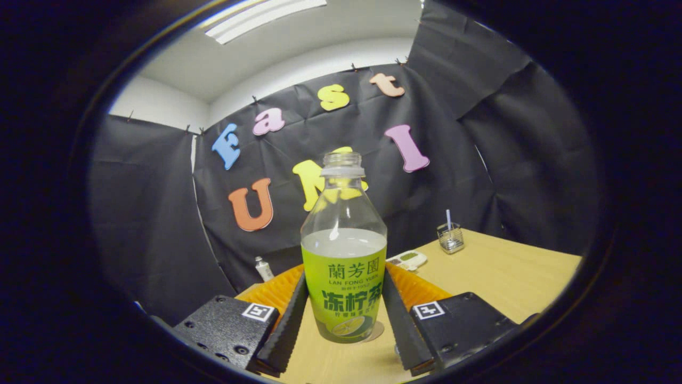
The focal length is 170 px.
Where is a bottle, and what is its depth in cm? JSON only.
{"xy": [344, 227], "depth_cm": 10.4}
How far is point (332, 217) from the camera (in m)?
0.11
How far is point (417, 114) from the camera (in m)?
0.83
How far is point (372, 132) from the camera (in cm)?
85.5
